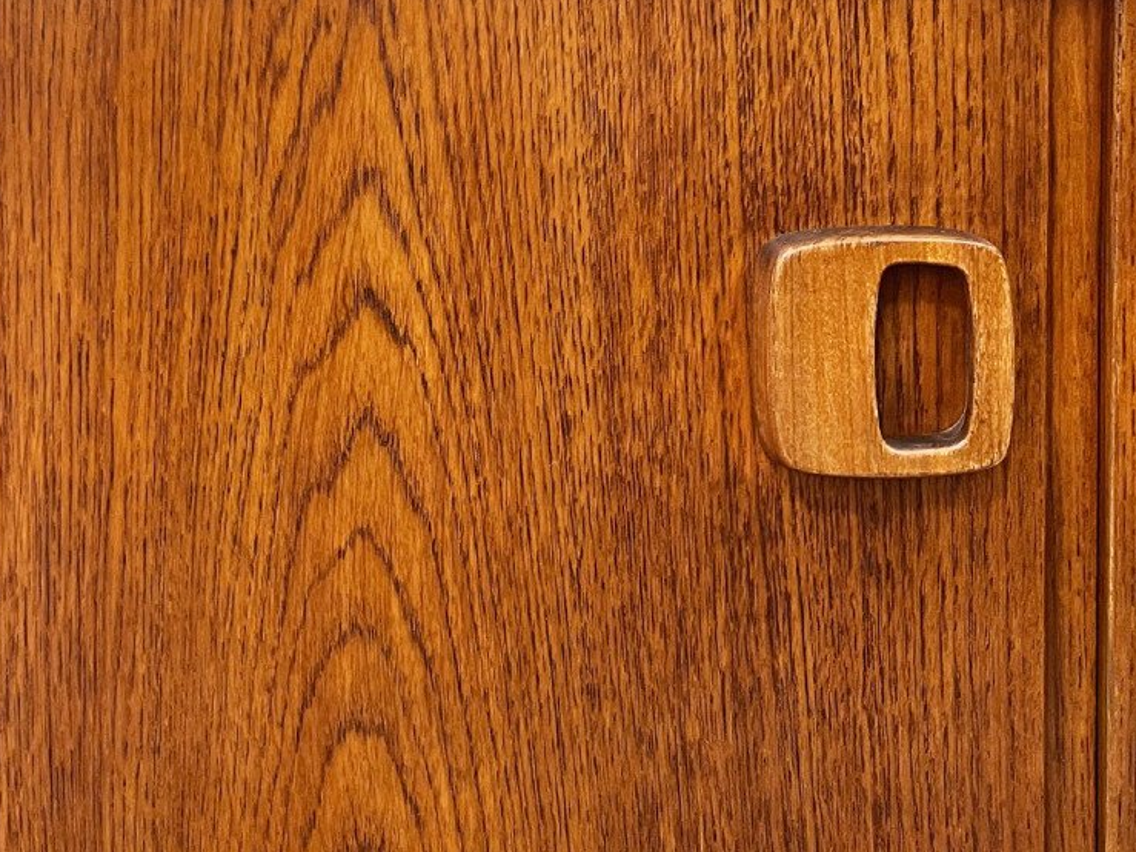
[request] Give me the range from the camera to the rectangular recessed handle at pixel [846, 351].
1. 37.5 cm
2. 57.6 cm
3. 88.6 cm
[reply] 2. 57.6 cm
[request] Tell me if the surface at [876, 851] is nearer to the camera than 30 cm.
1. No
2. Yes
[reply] 1. No
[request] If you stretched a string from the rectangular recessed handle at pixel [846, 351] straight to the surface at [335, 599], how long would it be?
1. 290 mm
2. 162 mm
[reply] 2. 162 mm
